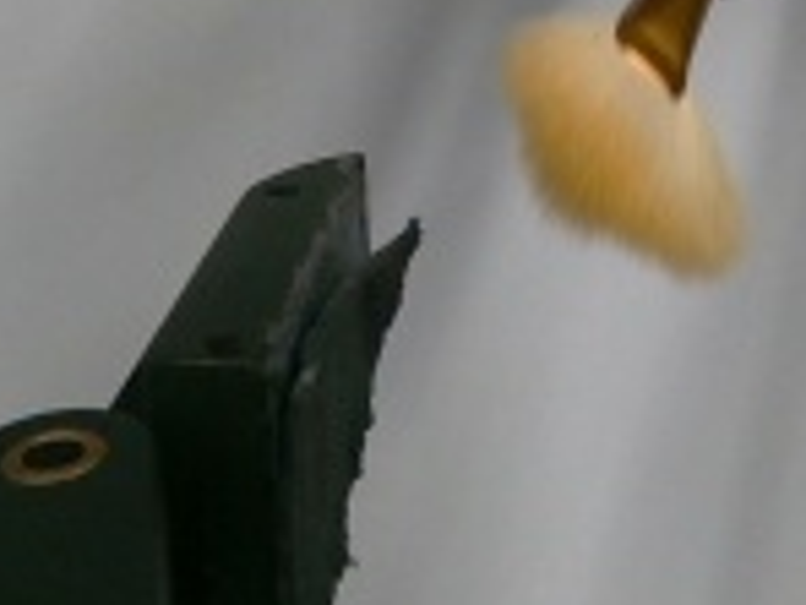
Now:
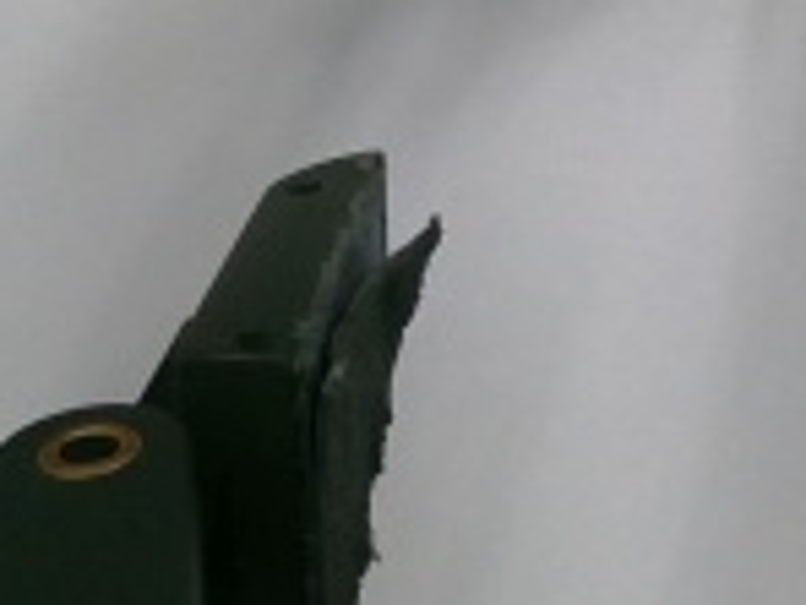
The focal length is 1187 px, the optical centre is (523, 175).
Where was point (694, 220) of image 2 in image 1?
[609, 380]
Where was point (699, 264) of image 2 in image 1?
[617, 436]
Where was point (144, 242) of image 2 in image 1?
out of view
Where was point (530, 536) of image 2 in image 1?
out of view
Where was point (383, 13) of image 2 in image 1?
[233, 136]
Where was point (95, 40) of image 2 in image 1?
out of view
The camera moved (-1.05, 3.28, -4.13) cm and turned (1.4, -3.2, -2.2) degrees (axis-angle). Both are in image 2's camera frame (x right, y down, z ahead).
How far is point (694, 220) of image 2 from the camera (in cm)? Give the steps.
Match in image 1: (609, 380)
Lens distortion: small
Without the rotation = (609, 380) rotated by (-1.4, 3.2, 2.2) degrees = (668, 416)
Shift in y = 416 - 220 = 196 px
Pixels from centre = 416 - 175 = 241 px
Depth = (focal length * move down - pixels from centre * move ahead) / shift = (1187 * 3.28 - 241 * (-4.13)) / 196 = (3893.36 - (-995.33)) / 196 = 4888.69 / 196 = 24.9 cm
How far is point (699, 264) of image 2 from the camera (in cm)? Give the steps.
Match in image 1: (617, 436)
Lens distortion: small
Without the rotation = (617, 436) rotated by (-1.4, 3.2, 2.2) degrees = (674, 473)
Shift in y = 473 - 264 = 209 px
Pixels from centre = 473 - 175 = 298 px
Depth = (focal length * move down - pixels from centre * move ahead) / shift = (1187 * 3.28 - 298 * (-4.13)) / 209 = (3893.36 - (-1230.74)) / 209 = 5124.1 / 209 = 24.5 cm
